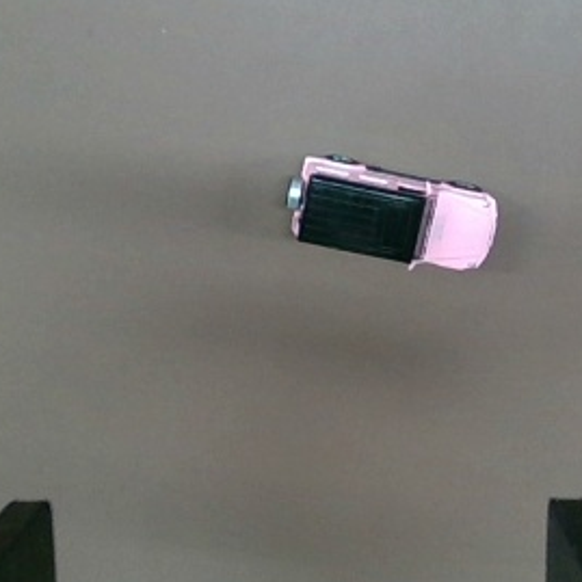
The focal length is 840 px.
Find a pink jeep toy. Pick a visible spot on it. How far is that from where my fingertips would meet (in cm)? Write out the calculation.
Where the fingertips would meet: at (302, 516), depth ≈ 16.4 cm
Pink jeep toy: at (351, 206), depth ≈ 49.7 cm
Ahead = object depth - fingertip depth = 49.7 - 16.4 = 33.3 cm
Right of the fingertips ≈ 0.8 cm
Down from the fingertips ≈ -5.8 cm
Straight-line distance = √(ahead² + right² + down²) = √(33.3² + 0.8² + (-5.8)²) = 33.8 cm
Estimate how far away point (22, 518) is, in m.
0.141
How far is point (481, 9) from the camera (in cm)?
52.3
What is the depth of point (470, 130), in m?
0.538
